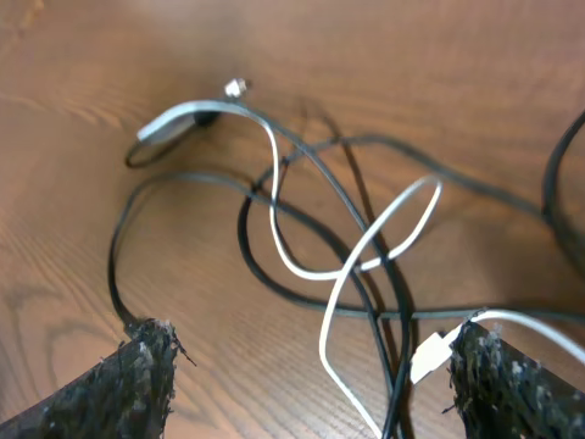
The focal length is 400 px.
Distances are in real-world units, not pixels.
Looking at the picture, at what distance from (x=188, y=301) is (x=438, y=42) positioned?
27.1 centimetres

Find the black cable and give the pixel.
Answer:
(112,262)

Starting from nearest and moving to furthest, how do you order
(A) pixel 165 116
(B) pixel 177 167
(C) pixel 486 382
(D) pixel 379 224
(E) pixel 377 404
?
(C) pixel 486 382, (E) pixel 377 404, (D) pixel 379 224, (B) pixel 177 167, (A) pixel 165 116

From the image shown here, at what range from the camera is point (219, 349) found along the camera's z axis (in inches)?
10.99

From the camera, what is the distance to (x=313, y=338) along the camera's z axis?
0.812 feet

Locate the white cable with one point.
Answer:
(276,237)

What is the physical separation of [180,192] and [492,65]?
26.8cm

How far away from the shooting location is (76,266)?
1.310ft

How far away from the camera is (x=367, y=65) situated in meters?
0.310

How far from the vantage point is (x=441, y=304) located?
217 mm

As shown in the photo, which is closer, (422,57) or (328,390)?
(328,390)

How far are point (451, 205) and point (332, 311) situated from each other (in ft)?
0.320

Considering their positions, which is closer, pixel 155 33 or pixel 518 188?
pixel 518 188

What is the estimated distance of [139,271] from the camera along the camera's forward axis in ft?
1.149

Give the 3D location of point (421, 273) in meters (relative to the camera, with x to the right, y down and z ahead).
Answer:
(0.075, 0.032, 0.229)

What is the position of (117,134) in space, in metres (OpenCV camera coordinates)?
(-0.199, -0.097, 0.454)

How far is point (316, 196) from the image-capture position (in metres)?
0.286

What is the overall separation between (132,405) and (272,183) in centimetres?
23.8

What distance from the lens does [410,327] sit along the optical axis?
22.1 centimetres

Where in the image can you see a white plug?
(167, 118)
